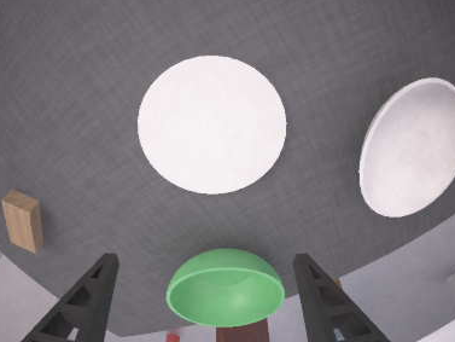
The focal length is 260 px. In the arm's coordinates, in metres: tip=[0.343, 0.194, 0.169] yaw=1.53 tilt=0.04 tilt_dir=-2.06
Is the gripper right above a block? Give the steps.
Block: pixel (23, 220)
Spot straight below the gripper: (210, 160)
Error right in the image ≈ -0.166 m
Error up in the image ≈ -0.051 m
Image right, in the arm's axes = (cos(yaw), sin(yaw)) = (cos(1.53), sin(1.53)) = (0.041, 0.999)
Image up, in the arm's axes = (-sin(yaw), cos(yaw)) = (-0.999, 0.041)
Move = error right · image right + error up · image up = -0.166 · (0.041, 0.999) + (-0.051) · (-0.999, 0.041) = (0.044, -0.168) m
New position = tip + move = (0.343, 0.194) + (0.044, -0.168) = (0.387, 0.026) m
Distance to move = √(0.044² + (-0.168)²) = 0.174 m
Lined up (within 0.02 m)? 0.174 ≥ 0.02, so no
